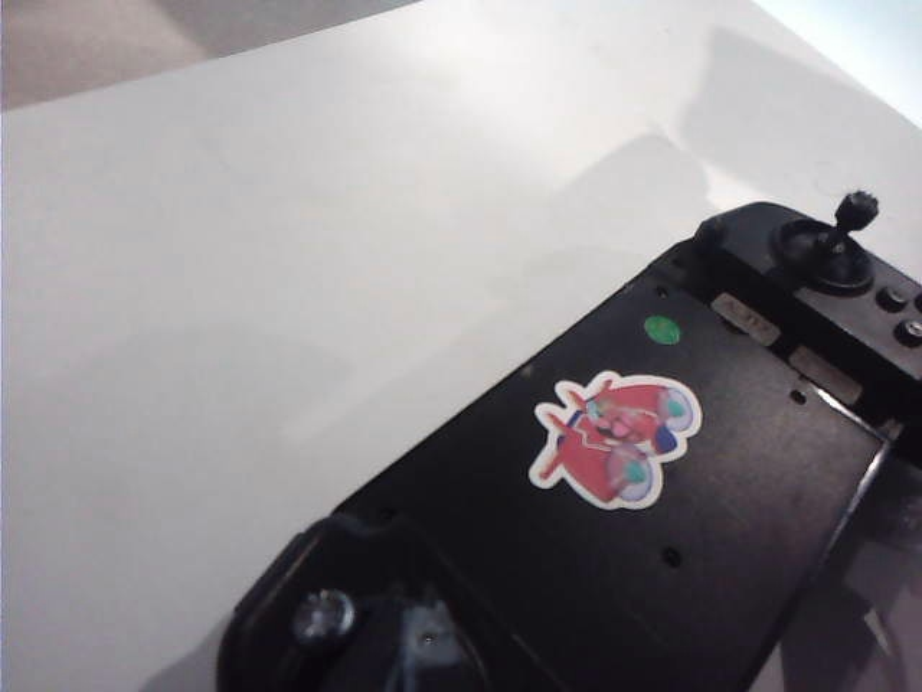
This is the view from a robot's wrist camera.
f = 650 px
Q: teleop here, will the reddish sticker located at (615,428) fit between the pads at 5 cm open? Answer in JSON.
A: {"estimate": true}
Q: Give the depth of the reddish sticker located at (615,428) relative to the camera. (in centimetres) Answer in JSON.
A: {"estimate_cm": 15.8}
